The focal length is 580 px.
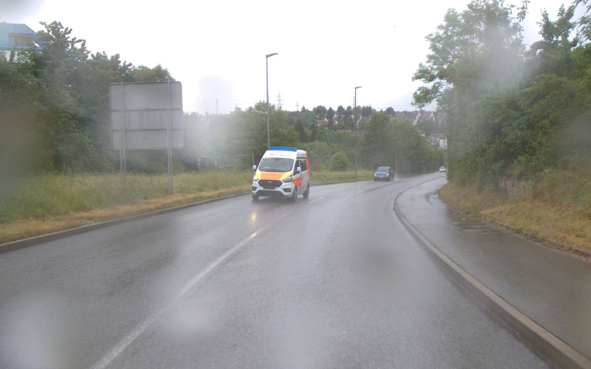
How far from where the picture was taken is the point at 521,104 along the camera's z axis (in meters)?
19.3

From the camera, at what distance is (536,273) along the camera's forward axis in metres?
7.91

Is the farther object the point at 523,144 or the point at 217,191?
the point at 217,191

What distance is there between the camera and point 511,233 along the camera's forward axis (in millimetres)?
12920

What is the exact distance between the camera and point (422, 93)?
38.4 meters

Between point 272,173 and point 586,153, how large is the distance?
14.3 m

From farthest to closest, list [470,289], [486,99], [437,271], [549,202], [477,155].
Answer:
[477,155] → [486,99] → [549,202] → [437,271] → [470,289]

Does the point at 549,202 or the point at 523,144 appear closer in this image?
the point at 549,202

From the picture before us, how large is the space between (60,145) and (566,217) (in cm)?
3240

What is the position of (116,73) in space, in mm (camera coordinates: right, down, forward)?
(-13275, -7861, 43148)

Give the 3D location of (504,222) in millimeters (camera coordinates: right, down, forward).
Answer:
(5451, 946, 14914)

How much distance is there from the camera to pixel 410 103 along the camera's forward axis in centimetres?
3920

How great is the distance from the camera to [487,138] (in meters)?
21.6

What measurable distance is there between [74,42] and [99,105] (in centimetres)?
470

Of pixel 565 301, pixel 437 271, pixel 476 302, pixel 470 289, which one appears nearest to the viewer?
pixel 565 301

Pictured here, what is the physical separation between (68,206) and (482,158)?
15.0m

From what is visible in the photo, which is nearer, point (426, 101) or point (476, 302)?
point (476, 302)

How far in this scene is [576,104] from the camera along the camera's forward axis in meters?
16.6

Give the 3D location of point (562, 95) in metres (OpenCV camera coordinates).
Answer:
(8.23, -2.62, 17.44)

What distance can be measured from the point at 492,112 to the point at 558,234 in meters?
9.81

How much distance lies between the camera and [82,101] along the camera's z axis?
42.6 m

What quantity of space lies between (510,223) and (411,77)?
24.1 meters

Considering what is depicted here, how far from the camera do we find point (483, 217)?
1699 centimetres
